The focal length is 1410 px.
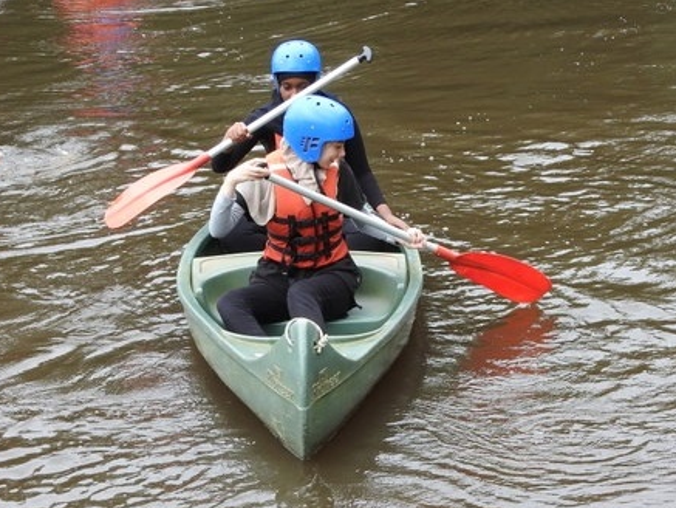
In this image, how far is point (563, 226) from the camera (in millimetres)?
7254

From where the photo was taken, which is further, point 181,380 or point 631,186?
point 631,186

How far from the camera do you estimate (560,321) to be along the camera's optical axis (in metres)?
6.14

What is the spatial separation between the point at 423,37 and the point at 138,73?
231 cm

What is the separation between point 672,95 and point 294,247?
4.59 m

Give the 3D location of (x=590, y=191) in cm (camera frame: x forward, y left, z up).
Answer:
(771, -138, 34)

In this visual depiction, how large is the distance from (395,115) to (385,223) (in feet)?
12.7

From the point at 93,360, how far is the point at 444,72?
5.06 metres

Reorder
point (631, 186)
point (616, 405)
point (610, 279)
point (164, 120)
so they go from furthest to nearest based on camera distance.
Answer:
point (164, 120) → point (631, 186) → point (610, 279) → point (616, 405)

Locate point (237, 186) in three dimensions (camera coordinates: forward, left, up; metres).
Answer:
(5.45, 0.39, 0.26)

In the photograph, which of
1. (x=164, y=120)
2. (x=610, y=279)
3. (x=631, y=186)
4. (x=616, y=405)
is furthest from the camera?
(x=164, y=120)

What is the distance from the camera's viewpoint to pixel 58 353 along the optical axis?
242 inches

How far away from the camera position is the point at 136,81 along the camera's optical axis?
1080 centimetres

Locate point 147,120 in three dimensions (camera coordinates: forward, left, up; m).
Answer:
(9.74, 1.30, 0.92)

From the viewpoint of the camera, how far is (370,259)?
240 inches

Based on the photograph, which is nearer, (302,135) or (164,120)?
(302,135)

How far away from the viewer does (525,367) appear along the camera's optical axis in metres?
5.72

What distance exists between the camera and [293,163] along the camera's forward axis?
565 centimetres

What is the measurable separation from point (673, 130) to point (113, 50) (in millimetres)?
5140

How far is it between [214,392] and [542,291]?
1.50 m

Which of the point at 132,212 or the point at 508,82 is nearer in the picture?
the point at 132,212

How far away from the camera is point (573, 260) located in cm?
681

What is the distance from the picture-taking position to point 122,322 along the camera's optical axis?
6.44 meters
